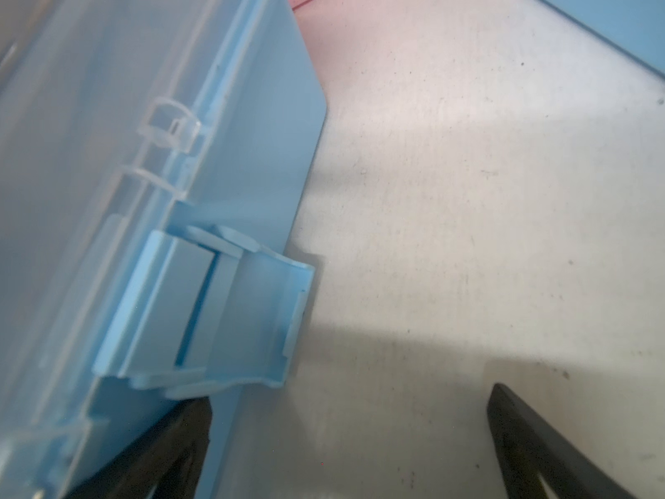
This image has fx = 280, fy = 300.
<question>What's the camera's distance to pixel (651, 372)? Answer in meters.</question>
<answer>Approx. 0.088 m.</answer>
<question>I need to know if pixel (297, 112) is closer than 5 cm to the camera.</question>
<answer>No.</answer>
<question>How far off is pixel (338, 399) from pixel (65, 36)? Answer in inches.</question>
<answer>Approx. 5.1 in.</answer>
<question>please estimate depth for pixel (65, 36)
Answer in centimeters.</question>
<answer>Approx. 6.3 cm.</answer>
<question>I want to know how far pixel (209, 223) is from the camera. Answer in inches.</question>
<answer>Approx. 3.5 in.</answer>
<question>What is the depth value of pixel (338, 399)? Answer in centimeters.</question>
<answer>Approx. 11.4 cm.</answer>
